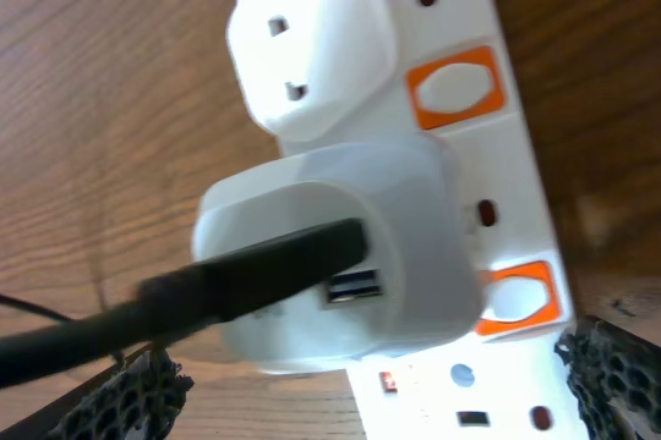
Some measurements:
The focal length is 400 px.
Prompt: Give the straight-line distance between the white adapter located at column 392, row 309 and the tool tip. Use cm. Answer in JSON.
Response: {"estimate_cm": 2.9}

